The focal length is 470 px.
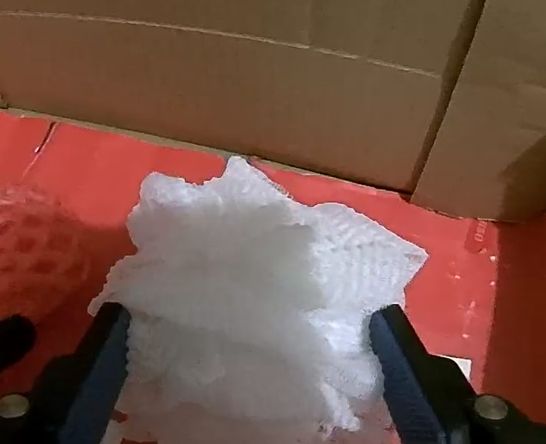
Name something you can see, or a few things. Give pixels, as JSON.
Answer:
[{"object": "white mesh puff", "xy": [260, 309]}]

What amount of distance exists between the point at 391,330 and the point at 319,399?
0.90 inches

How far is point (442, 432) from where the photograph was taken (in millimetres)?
72

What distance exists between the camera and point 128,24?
0.150 m

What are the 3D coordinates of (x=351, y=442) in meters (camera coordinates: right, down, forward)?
(0.019, 0.053, 0.102)

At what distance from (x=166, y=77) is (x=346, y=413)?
0.134 meters

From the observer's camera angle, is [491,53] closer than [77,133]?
Yes

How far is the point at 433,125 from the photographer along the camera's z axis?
15.4 centimetres

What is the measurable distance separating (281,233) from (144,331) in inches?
1.70

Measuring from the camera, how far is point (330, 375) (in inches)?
4.12

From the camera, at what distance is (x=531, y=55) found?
0.115 metres

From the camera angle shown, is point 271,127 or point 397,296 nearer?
point 397,296

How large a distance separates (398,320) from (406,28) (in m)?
0.081

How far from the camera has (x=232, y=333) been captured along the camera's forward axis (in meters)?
0.109

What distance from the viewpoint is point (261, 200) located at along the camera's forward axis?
0.134 meters

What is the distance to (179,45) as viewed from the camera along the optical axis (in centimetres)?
15.4

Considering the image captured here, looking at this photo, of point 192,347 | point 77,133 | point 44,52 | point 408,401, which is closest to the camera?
point 408,401

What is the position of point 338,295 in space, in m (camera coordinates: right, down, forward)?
(0.016, 0.018, 0.113)
